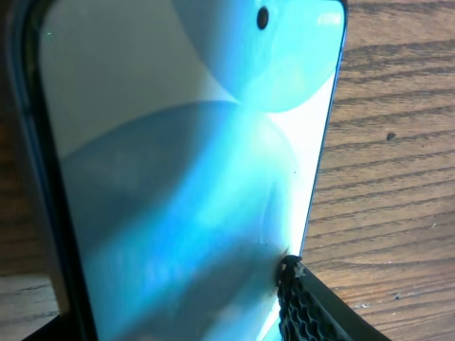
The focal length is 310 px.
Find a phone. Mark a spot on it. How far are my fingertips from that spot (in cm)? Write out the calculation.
Where the fingertips would meet: pixel (194, 280), depth ≈ 9.5 cm
Phone: pixel (172, 91), depth ≈ 6.5 cm
Ahead = object depth − fingertip depth = 6.5 − 9.5 = -3.0 cm
Right of the fingertips ≈ -0.4 cm
Down from the fingertips ≈ -5.1 cm
Total distance = √(ahead² + right² + down²) = √((-3.0)² + (-0.4)² + (-5.1)²) = 5.9 cm
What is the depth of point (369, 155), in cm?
10.3
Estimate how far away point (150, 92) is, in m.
0.06
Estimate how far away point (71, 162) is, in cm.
6.5
